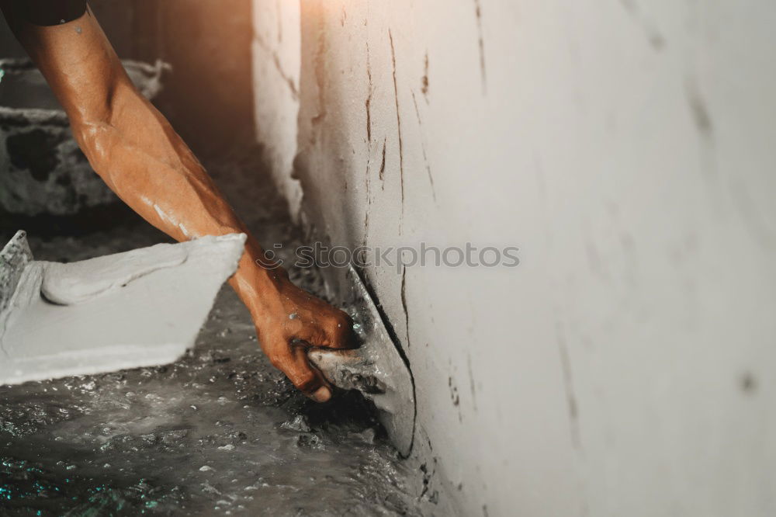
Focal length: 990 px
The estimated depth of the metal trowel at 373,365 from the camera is 1015 mm.
